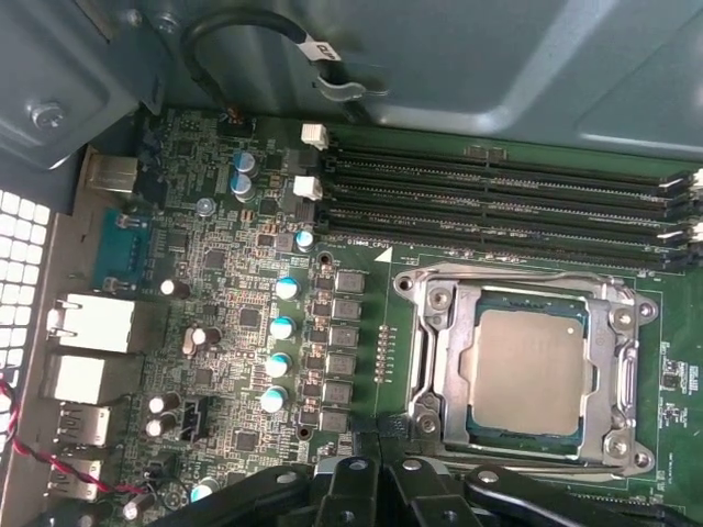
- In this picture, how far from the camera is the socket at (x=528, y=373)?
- 0.159 m
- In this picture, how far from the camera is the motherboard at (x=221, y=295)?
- 0.171 m
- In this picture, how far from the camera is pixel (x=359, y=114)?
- 0.176 m
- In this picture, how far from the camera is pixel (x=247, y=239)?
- 0.174 m
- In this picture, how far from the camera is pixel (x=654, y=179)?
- 0.173 m
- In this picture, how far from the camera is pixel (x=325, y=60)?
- 0.144 m
